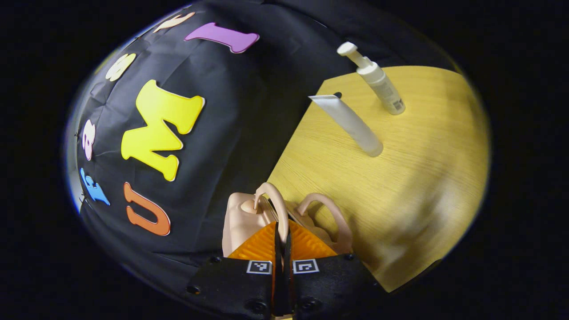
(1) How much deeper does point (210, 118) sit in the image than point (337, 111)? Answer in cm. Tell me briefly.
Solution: Estimated 23.7 centimeters.
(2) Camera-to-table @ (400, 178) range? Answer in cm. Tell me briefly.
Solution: About 17.0 centimeters from the camera.
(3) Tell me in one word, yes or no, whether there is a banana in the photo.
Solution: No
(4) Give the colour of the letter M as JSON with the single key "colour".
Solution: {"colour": "yellow"}
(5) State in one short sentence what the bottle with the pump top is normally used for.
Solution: It is used for dispensing a liquid or foam, such as soap, by pressing the pump.
